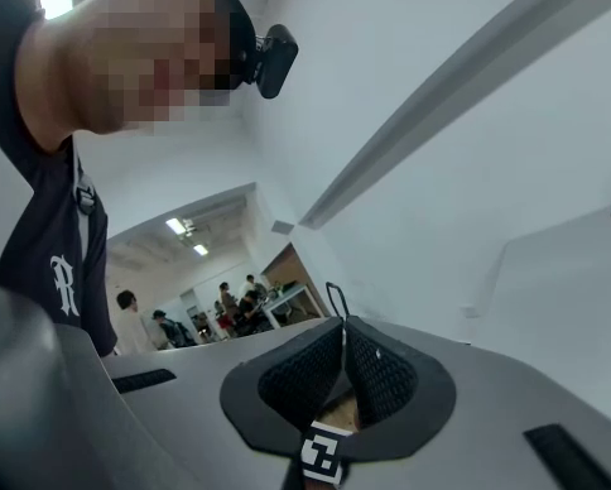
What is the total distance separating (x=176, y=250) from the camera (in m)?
4.20

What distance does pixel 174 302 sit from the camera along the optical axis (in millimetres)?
4271

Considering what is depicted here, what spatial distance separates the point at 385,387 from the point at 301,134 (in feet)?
4.17

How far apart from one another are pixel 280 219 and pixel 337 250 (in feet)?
1.81

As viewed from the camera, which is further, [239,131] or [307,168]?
[239,131]

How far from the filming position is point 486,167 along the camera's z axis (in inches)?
18.33

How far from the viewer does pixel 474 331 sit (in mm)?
774

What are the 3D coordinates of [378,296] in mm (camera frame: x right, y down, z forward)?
(544, 402, 1377)

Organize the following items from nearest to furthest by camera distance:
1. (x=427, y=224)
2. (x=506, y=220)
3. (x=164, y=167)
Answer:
1. (x=506, y=220)
2. (x=427, y=224)
3. (x=164, y=167)

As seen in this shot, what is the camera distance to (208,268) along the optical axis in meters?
4.57

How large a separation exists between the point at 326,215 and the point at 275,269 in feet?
8.06

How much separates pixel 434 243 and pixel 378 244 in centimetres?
37.9

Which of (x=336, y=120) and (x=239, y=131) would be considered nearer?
(x=336, y=120)

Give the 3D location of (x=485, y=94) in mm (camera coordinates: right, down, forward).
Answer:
(583, -496, 342)

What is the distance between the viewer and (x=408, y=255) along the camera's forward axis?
38.19 inches

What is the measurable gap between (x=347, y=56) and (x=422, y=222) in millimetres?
850

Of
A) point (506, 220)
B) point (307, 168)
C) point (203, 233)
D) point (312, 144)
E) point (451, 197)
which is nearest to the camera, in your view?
point (506, 220)

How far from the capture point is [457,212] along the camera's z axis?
2.103 feet

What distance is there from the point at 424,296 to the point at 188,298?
5022mm

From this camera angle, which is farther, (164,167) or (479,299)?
(164,167)

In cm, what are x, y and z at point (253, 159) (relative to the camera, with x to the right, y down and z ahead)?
(-52.1, -80.3, 172.0)

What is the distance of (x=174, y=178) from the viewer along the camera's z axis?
1439 millimetres

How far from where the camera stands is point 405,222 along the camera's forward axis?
2.921ft
